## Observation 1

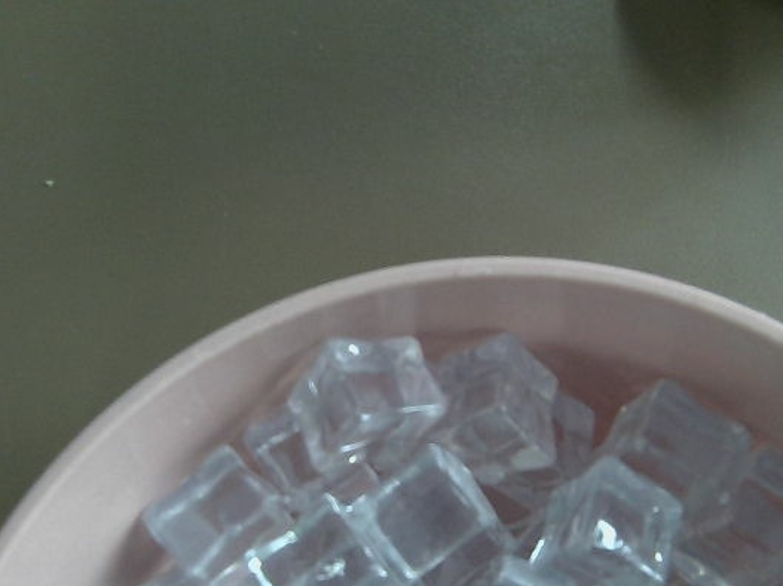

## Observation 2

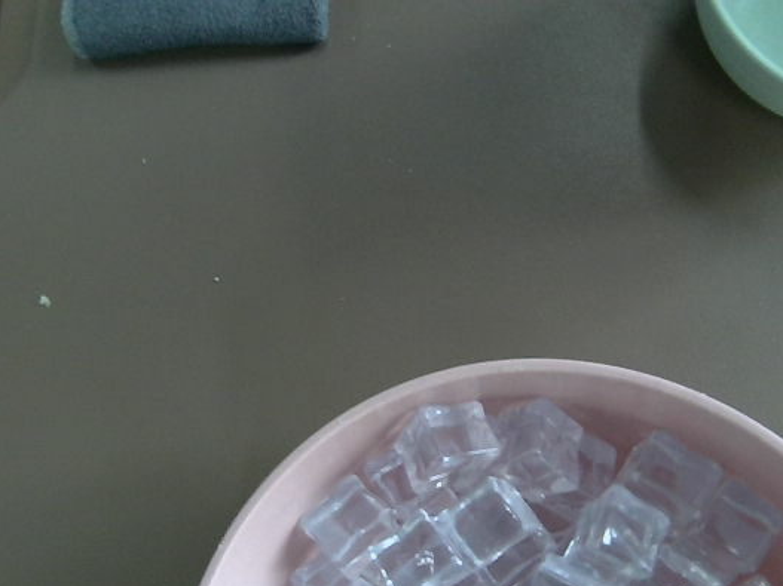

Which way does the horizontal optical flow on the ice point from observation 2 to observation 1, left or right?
left
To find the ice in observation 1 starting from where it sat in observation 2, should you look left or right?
left
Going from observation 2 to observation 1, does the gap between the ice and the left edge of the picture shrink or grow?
shrink
